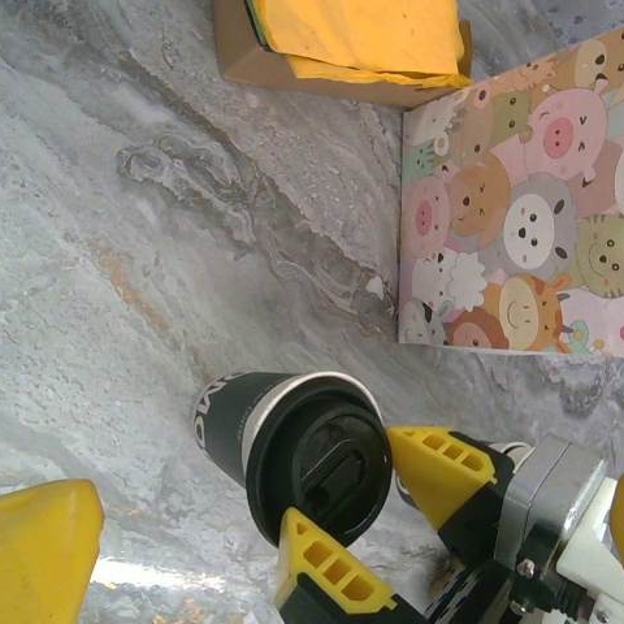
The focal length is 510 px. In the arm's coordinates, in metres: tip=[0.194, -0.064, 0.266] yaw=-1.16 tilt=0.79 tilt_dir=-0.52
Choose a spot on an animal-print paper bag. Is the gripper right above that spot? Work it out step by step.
Animal-print paper bag: at (580, 185)
Going straight down, the gripper lands at: (72, 371)
Gap right in the picture ≈ 0.256 m
Gap up in the picture ≈ 0.113 m
Picture right, in the arm's axes = (cos(yaw), sin(yaw)) = (cos(-1.16), sin(-1.16)) = (0.399, -0.917)
Picture up, in the arm's axes = (-sin(yaw), cos(yaw)) = (0.917, 0.399)
Move = gap right × picture right + gap up × picture up = 0.256 × (0.399, -0.917) + 0.113 × (0.917, 0.399) = (0.206, -0.190) m
New position = tip + move = (0.194, -0.064) + (0.206, -0.190) = (0.400, -0.254) m
Length of the move = √(0.206² + (-0.190)²) = 0.280 m
Lined up (within 0.02 m)? 0.280 ≥ 0.02, so no
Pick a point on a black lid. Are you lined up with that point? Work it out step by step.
Black lid: at (323, 462)
Going straight down, the gripper lands at: (72, 371)
Gap right in the picture ≈ 0.089 m
Gap up in the picture ≈ -0.040 m
Picture right, in the arm's axes = (cos(yaw), sin(yaw)) = (cos(-1.16), sin(-1.16)) = (0.399, -0.917)
Picture up, in the arm's axes = (-sin(yaw), cos(yaw)) = (0.917, 0.399)
Move = gap right × picture right + gap up × picture up = 0.089 × (0.399, -0.917) + (-0.040) × (0.917, 0.399) = (-0.001, -0.098) m
New position = tip + move = (0.194, -0.064) + (-0.001, -0.098) = (0.193, -0.162) m
Length of the move = √((-0.001)² + (-0.098)²) = 0.098 m
Lined up (within 0.02 m)? 0.098 ≥ 0.02, so no
